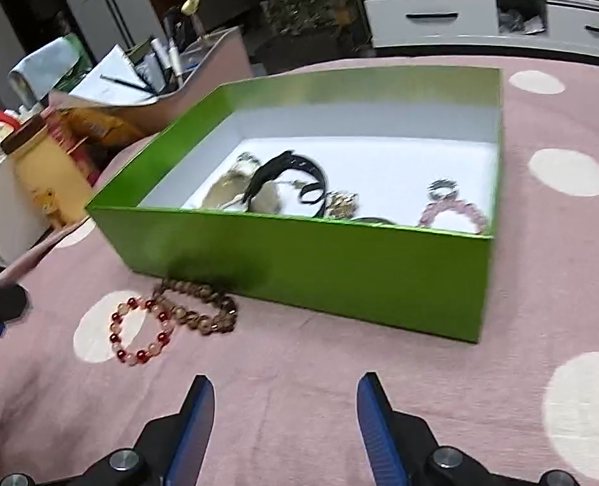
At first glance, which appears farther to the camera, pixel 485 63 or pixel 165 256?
pixel 485 63

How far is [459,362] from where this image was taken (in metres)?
0.18

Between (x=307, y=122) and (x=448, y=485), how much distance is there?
14.08 inches

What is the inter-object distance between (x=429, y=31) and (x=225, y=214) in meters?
1.78

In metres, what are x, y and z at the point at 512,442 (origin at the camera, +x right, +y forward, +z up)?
(0.098, 0.143, -0.088)

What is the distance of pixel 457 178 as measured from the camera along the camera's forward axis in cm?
28.6

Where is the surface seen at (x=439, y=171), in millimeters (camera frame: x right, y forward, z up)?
(111, 296, 59)

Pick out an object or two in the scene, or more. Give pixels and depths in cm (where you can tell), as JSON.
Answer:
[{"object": "TV cabinet", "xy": [548, 27], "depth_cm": 127.9}, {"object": "black band", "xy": [294, 173]}]

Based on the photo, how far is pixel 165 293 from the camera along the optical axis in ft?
0.92

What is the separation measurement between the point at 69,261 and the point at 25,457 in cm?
21.7

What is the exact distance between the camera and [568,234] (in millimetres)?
219

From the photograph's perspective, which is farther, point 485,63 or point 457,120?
point 485,63

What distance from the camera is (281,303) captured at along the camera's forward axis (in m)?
0.24

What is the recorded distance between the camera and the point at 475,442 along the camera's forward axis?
0.488 feet

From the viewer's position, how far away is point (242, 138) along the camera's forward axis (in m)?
0.43

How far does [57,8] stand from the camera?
300.7cm

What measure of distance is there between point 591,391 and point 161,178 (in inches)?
13.94

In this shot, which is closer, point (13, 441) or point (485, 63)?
point (13, 441)
